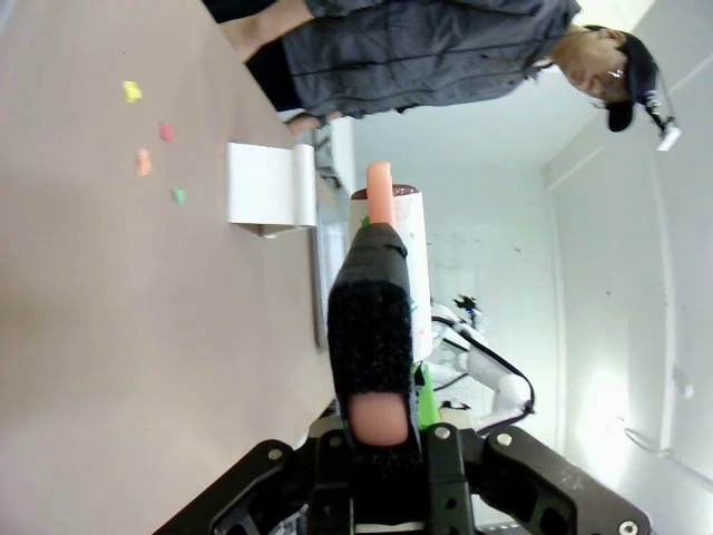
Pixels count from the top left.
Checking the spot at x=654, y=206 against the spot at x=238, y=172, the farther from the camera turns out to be the spot at x=654, y=206.
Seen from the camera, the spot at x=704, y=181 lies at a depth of 1671 mm.
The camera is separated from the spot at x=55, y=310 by 192 mm.
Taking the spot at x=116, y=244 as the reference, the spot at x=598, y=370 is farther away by 2831 mm.
